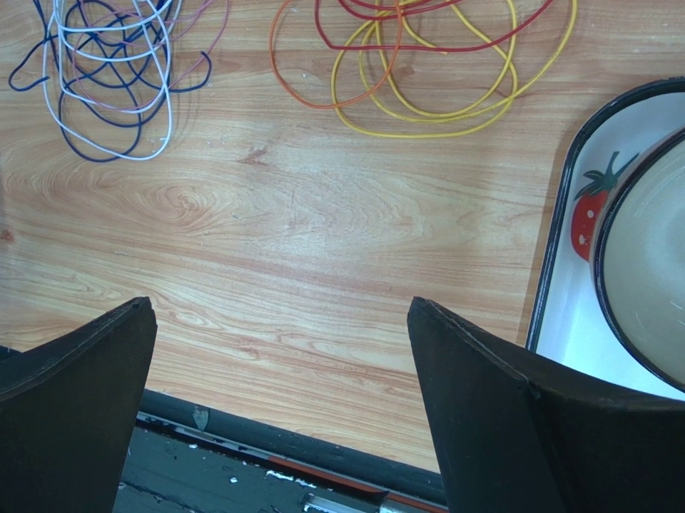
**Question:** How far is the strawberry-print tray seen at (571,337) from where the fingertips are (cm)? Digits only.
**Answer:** 20.4

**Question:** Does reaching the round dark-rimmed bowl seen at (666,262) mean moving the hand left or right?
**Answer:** right

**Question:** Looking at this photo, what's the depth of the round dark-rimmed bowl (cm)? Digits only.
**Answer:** 22.9

